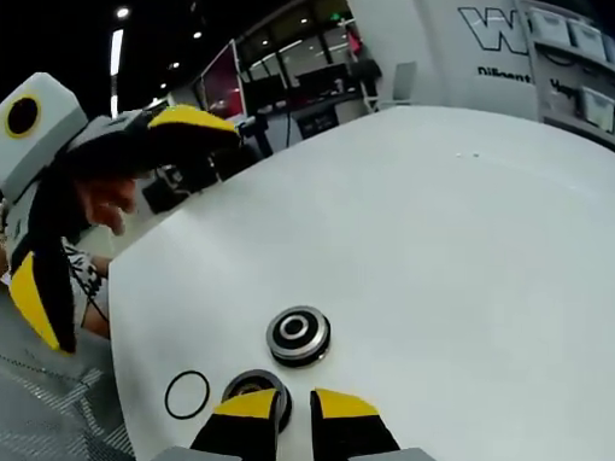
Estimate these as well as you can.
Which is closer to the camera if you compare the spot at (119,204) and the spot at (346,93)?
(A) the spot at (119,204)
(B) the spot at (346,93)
(A)
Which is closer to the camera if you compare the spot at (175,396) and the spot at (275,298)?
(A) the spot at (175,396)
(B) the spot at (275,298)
(A)
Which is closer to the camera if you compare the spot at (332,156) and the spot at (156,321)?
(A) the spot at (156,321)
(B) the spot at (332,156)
(A)
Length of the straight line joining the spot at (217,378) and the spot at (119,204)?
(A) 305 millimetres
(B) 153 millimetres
(B)
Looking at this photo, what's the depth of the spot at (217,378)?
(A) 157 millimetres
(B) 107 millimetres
(A)
